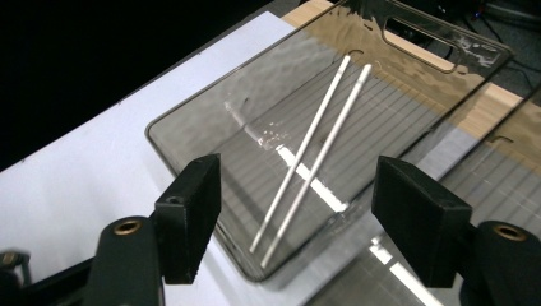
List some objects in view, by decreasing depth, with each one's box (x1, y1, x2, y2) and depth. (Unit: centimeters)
transparent gray plastic tray: [147, 1, 510, 282]; 30.8 cm
transparent gray plastic tray: [308, 85, 541, 305]; 23.6 cm

